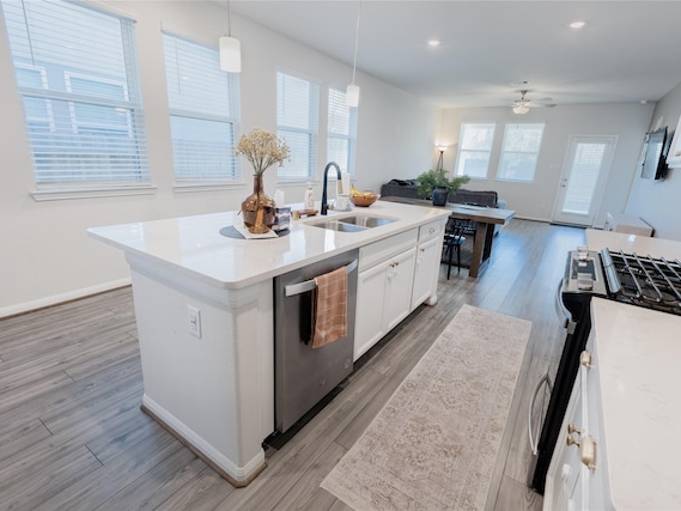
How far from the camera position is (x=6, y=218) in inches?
102

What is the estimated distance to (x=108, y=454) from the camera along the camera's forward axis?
1552 mm

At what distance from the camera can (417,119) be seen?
7.91m

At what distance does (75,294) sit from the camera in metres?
3.02

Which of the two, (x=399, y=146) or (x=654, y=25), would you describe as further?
(x=399, y=146)

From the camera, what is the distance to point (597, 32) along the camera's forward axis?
3.52 metres

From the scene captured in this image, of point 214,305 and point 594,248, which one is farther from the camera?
point 594,248

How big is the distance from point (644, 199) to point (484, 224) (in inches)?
149

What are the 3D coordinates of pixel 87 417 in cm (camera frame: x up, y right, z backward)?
(-82, -128, -176)

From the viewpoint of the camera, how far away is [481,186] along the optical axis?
901 cm

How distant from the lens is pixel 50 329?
2.54m

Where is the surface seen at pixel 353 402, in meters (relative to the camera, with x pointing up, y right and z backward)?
(-0.83, 0.08, -1.93)

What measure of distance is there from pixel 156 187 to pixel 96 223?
61 centimetres

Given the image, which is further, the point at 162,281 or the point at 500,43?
the point at 500,43

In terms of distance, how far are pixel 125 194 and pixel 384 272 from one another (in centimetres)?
254

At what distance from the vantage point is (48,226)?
9.16 ft

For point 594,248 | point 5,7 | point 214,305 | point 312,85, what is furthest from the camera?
point 312,85

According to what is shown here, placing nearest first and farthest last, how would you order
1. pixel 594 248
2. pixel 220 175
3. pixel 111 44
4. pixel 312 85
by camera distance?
pixel 594 248, pixel 111 44, pixel 220 175, pixel 312 85

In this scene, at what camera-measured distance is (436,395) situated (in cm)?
201

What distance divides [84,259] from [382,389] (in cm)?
278

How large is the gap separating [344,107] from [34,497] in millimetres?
5577

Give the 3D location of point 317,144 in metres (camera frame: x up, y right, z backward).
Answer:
(1.68, -0.34, -5.15)

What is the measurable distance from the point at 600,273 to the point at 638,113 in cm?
823
